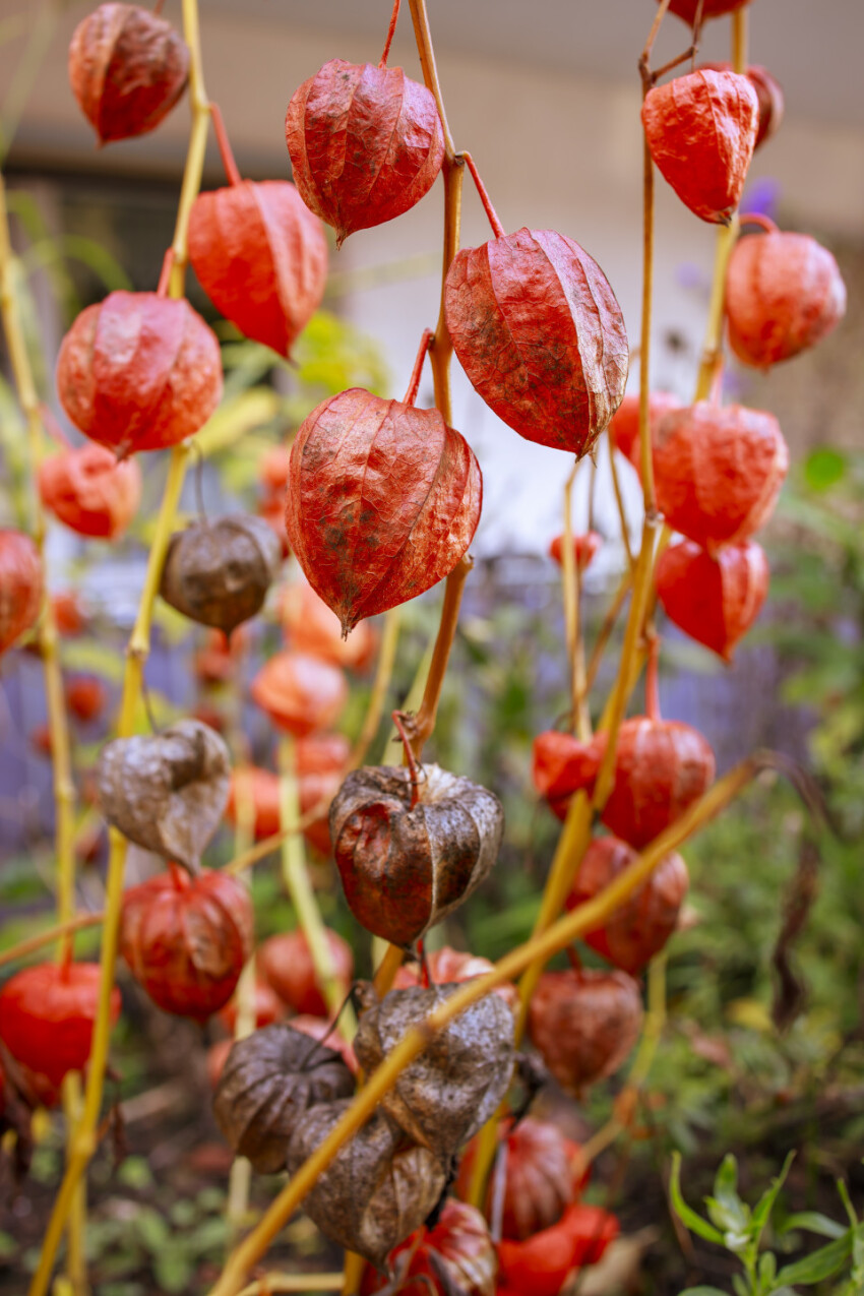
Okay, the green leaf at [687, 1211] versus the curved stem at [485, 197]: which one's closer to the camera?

the curved stem

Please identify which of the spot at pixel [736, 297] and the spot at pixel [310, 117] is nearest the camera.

the spot at pixel [310, 117]

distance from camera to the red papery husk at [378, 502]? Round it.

30 centimetres

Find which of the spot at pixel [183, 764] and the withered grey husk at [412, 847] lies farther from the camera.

the spot at pixel [183, 764]

